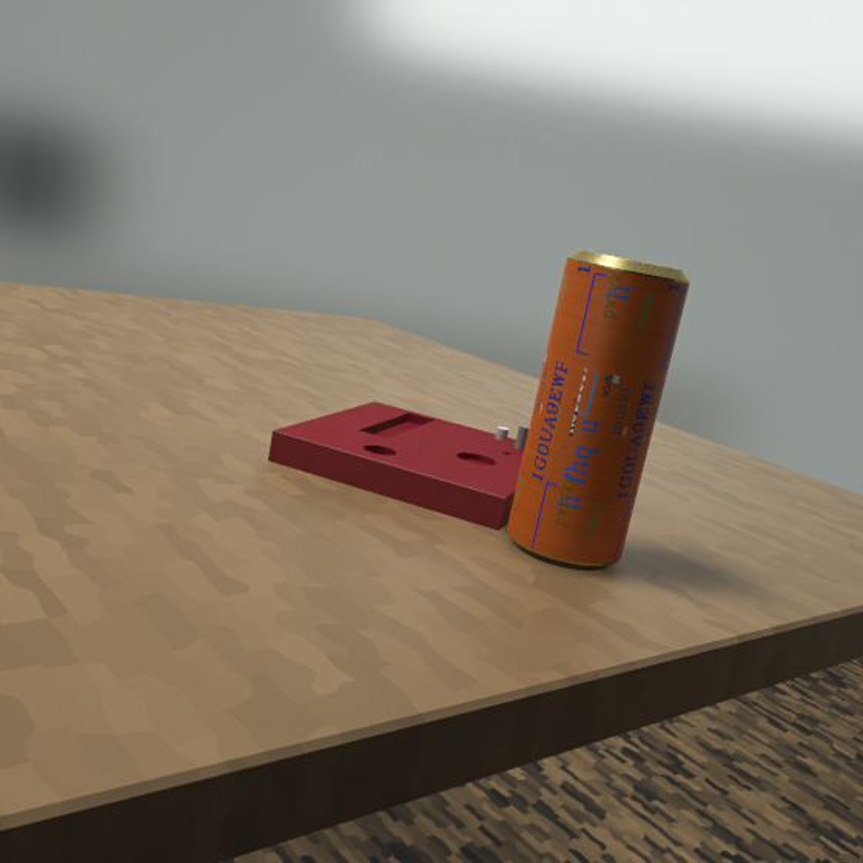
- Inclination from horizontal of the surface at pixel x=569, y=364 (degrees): 90
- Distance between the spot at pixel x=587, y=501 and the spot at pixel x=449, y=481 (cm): 8
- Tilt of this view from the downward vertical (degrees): 77
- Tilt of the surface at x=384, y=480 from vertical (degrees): 0
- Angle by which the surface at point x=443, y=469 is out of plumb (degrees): 90
